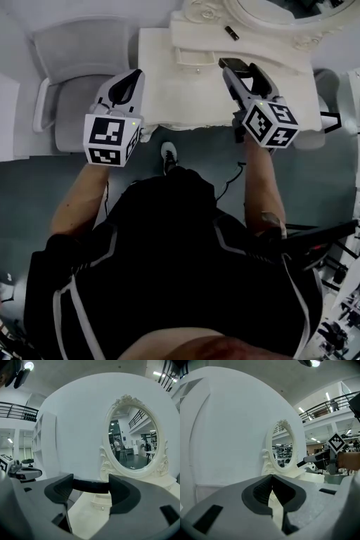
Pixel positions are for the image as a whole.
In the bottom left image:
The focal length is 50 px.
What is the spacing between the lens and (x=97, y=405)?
1.572 ft

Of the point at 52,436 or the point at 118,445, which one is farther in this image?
the point at 52,436

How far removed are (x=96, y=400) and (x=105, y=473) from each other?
2.533 ft

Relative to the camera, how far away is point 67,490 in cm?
6.6

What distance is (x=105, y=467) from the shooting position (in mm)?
418

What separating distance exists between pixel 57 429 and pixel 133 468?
1.123 metres

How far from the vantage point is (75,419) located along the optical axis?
61.8 cm

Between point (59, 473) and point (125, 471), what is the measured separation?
97.1 centimetres

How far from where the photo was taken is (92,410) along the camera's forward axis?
50.5 cm

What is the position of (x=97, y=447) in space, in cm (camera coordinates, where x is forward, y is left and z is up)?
(51.5, -7.7, 2.6)

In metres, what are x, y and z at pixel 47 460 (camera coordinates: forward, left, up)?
(0.679, 0.643, -0.164)

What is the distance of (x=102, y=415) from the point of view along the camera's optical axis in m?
0.470

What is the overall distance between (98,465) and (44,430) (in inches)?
36.49

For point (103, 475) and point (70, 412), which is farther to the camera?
point (70, 412)

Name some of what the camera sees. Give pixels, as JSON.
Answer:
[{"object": "knob", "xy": [102, 508]}, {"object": "flat black makeup case", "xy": [90, 486]}]

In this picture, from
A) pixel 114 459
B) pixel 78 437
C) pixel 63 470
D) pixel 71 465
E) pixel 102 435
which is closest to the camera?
pixel 114 459

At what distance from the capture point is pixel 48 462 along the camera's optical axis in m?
0.691

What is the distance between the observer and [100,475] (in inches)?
17.08
